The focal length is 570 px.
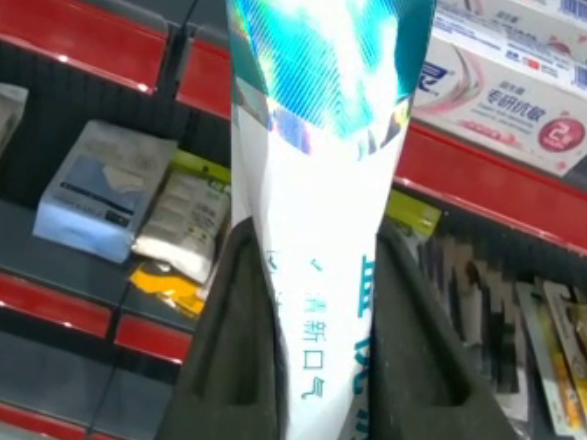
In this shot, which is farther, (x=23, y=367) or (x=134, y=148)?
(x=23, y=367)

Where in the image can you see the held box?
[326,42]

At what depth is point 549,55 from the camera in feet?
1.147

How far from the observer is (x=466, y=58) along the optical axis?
1.095 feet

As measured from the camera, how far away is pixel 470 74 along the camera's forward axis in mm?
340

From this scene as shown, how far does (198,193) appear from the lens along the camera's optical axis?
30.64 inches

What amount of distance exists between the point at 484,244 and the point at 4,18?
0.722m

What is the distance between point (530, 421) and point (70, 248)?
0.628 m

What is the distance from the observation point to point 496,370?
30.00 inches

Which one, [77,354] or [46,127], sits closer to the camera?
[46,127]

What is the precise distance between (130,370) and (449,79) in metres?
0.843

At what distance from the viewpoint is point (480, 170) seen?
1.233 ft

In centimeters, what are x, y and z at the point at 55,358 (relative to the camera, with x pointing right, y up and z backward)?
(-41.8, -24.3, -97.8)

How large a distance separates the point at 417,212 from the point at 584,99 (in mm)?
464

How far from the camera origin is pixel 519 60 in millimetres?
338

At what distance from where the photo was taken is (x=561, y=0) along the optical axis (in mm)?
403

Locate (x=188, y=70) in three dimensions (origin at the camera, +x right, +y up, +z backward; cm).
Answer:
(-6.4, 8.9, -34.9)
